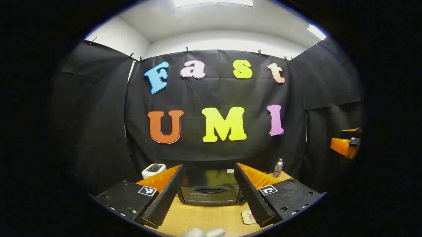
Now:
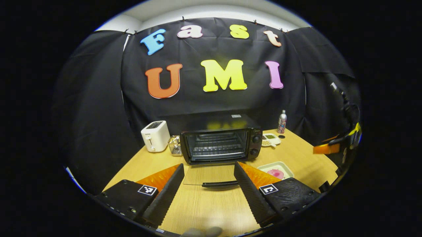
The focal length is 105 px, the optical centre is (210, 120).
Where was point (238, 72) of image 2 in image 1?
[238, 121]
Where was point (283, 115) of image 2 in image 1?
[279, 162]
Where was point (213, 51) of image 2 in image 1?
[215, 97]
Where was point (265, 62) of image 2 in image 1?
[267, 107]
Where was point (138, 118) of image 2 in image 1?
[140, 156]
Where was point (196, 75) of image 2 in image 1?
[197, 124]
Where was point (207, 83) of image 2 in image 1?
[206, 134]
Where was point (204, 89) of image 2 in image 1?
[204, 140]
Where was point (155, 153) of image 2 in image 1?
hidden
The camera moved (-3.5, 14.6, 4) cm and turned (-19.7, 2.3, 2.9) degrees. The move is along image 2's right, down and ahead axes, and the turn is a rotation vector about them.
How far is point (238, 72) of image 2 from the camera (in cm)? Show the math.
Match in image 1: (238, 121)
Lens distortion: too large to triangulate
Depth ≈ 71.5 cm
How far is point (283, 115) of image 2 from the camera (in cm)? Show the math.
Match in image 1: (279, 162)
Lens distortion: too large to triangulate
Depth ≈ 58.2 cm
